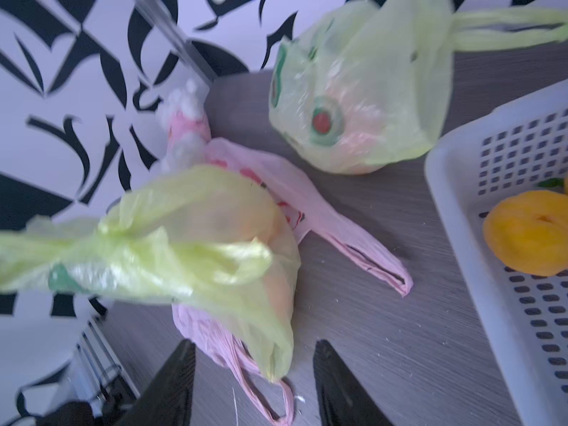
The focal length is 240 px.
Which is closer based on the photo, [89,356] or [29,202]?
[29,202]

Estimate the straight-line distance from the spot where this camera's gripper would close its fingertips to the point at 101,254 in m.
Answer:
0.138

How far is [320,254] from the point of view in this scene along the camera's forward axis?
36.4 cm

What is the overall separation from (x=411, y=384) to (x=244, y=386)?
215mm

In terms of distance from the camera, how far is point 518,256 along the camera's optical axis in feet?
0.735

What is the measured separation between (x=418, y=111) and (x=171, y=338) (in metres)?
0.502

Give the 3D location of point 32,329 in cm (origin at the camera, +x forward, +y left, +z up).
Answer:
(49.3, 58.3, -25.1)

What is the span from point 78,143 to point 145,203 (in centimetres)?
49.4

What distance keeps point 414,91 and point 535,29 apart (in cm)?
9.9

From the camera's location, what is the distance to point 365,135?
21.2cm

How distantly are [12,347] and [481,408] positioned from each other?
0.829m

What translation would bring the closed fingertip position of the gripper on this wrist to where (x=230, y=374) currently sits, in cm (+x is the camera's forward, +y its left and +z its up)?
(26.9, 7.6, -18.4)

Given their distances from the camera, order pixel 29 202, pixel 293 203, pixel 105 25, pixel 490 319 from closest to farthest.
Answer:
pixel 490 319
pixel 293 203
pixel 29 202
pixel 105 25

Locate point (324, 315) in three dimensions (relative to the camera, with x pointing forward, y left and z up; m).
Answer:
(0.333, -0.053, -0.131)

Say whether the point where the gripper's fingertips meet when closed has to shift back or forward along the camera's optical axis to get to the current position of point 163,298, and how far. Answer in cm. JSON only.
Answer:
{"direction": "forward", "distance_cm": 6.7}

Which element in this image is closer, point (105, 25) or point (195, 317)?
point (195, 317)

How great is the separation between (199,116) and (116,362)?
0.533m

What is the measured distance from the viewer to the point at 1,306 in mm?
445

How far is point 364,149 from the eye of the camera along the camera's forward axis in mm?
225

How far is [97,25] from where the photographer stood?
0.489m

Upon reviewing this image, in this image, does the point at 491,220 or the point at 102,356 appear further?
the point at 102,356

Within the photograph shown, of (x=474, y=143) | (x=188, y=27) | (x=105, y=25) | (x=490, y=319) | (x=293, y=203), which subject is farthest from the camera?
(x=188, y=27)

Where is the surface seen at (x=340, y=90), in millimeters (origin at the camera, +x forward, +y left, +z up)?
(211, -48, 98)

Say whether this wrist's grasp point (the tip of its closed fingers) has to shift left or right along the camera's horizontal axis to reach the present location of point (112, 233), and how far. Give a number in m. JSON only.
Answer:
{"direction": "left", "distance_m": 0.118}

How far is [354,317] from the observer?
315 millimetres

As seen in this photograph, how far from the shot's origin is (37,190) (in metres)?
0.458

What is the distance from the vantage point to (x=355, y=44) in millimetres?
214
